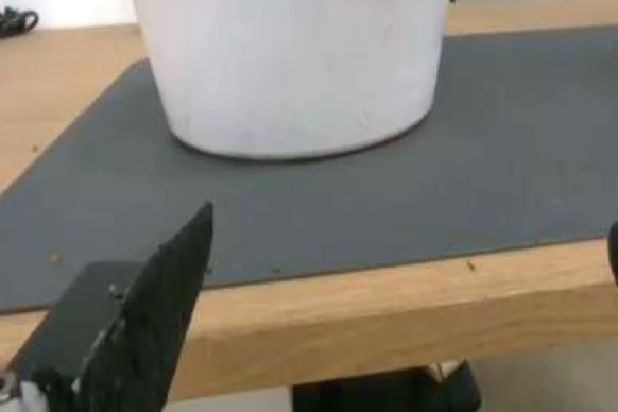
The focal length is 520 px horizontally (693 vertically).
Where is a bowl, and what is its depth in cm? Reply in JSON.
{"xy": [291, 35], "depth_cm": 27.8}
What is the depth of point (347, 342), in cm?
20.6
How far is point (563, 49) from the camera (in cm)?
51.6
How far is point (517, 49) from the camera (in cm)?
52.4
